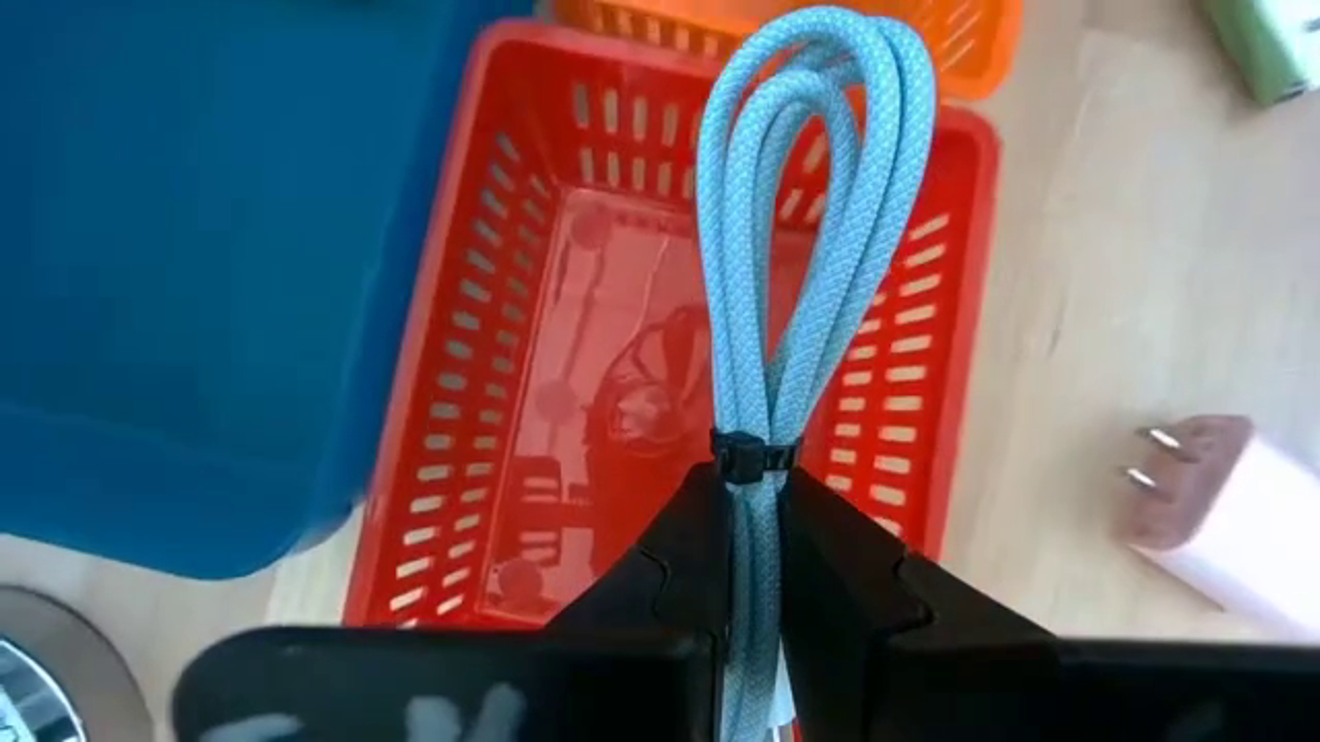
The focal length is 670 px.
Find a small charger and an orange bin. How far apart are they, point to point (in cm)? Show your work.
Small charger: at (1222, 524), depth ≈ 16.5 cm
Orange bin: at (964, 34), depth ≈ 15.9 cm
Gap across the image ≈ 13.7 cm
Depth gap = 16.5 - 15.9 = 0.6 cm
Distance = √(gap across the image² + depth gap²) = √(13.7² + 0.6²) = 13.7 cm
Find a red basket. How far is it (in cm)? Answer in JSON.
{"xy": [547, 429], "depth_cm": 18.5}
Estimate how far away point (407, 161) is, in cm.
13.1
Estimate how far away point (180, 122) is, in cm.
18.9
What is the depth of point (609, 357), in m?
0.19
